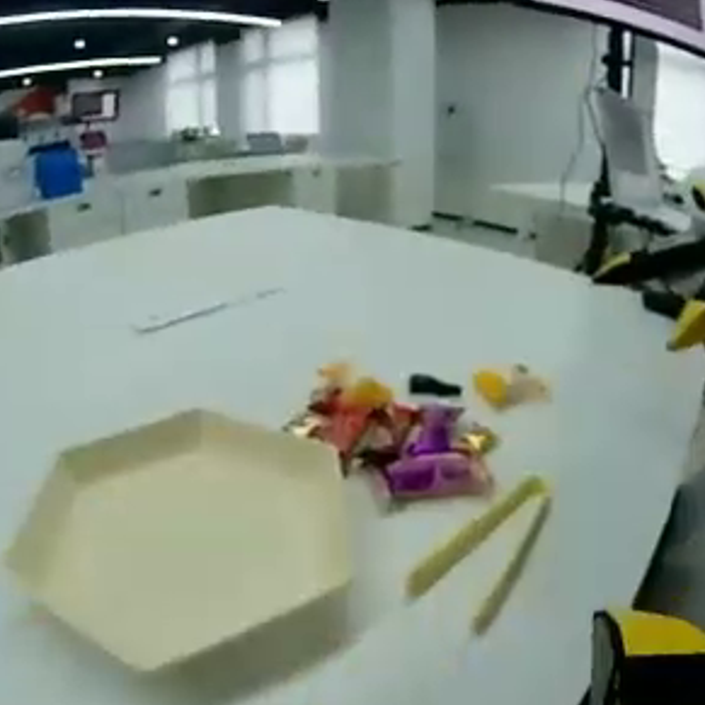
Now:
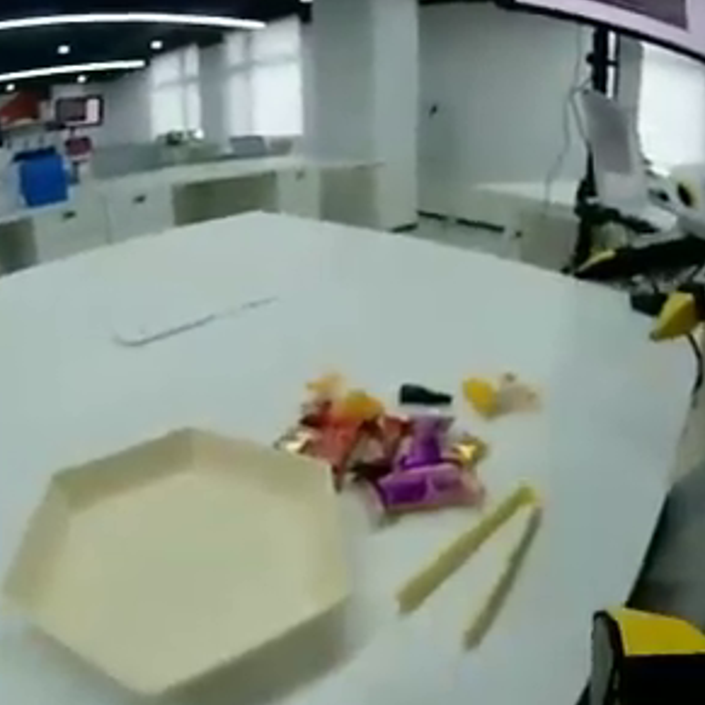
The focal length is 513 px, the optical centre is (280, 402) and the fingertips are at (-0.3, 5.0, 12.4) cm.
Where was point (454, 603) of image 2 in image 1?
[462, 589]
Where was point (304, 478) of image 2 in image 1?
[313, 460]
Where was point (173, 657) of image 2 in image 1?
[175, 636]
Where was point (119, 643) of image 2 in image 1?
[121, 619]
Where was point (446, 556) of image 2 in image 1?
[455, 542]
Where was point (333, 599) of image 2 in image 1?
[336, 581]
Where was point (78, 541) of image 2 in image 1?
[83, 518]
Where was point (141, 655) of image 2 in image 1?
[142, 632]
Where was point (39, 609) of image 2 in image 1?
[42, 584]
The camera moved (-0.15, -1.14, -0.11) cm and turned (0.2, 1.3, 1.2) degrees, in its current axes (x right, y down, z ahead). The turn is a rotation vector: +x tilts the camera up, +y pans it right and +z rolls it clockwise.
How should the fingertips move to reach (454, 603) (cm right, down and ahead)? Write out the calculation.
In image 1: (462, 589)
Lens distortion: too large to triangulate
Depth ≈ 27.9 cm
Right of the camera ≈ 10.5 cm
Down from the camera ≈ 12.1 cm
Offset = (right, down, depth) − fingertips = (10.5, 12.1, 27.9) − (-0.3, 5.0, 12.4) = (10.8, 7.1, 15.5) cm
Between the fingers? no
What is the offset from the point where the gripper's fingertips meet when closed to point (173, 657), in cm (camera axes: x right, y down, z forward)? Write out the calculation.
In image 1: (175, 636)
Lens distortion: too large to triangulate
Depth ≈ 24.8 cm
Right of the camera ≈ -5.8 cm
Down from the camera ≈ 13.8 cm
Offset = (right, down, depth) − fingertips = (-5.8, 13.8, 24.8) − (-0.3, 5.0, 12.4) = (-5.5, 8.8, 12.4) cm
Between the fingers? no
